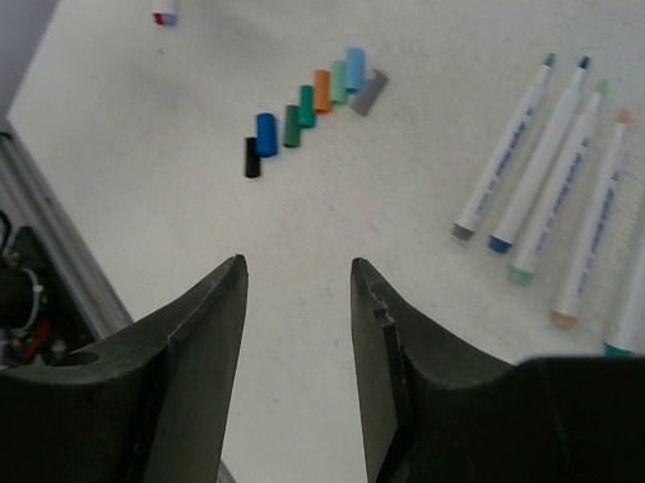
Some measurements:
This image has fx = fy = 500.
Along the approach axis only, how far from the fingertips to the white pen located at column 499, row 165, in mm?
Approximately 114 mm.
